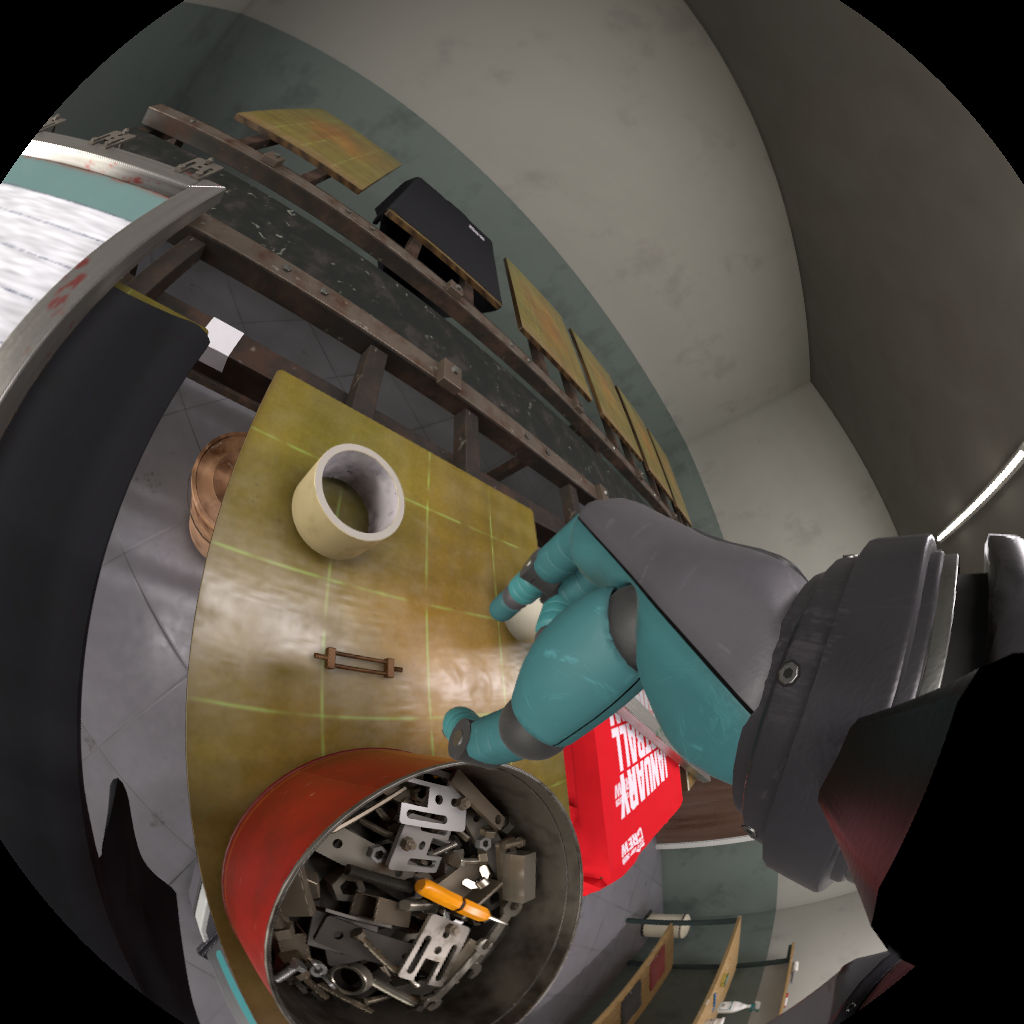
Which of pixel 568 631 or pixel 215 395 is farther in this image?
pixel 215 395

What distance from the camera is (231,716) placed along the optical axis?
155 mm

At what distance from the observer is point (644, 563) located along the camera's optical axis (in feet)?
0.264

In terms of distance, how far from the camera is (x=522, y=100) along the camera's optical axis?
97.5cm

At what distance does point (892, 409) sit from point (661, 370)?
6.182 feet

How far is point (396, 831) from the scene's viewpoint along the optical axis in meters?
0.176

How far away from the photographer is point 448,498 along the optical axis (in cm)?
41.3

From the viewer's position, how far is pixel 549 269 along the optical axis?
1921mm

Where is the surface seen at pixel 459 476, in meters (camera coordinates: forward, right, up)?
(0.445, -0.064, 0.044)

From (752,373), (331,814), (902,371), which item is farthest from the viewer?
(752,373)

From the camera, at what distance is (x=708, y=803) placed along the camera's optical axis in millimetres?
2056

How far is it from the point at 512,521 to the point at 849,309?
106.82 inches

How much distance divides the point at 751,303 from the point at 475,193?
6.965ft

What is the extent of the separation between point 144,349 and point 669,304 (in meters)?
2.776

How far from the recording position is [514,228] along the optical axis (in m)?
1.666

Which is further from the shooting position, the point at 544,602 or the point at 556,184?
the point at 556,184

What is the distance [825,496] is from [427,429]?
330.2 centimetres

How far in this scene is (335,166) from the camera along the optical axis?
0.487 meters

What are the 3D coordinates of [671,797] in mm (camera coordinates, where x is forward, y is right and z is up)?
(569, 345, -617)

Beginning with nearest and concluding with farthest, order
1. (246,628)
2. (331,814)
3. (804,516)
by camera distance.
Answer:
(331,814)
(246,628)
(804,516)

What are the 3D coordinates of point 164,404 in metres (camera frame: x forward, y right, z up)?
(0.178, -0.261, 0.081)

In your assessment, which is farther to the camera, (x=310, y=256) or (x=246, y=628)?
(x=310, y=256)

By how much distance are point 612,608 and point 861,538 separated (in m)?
3.553
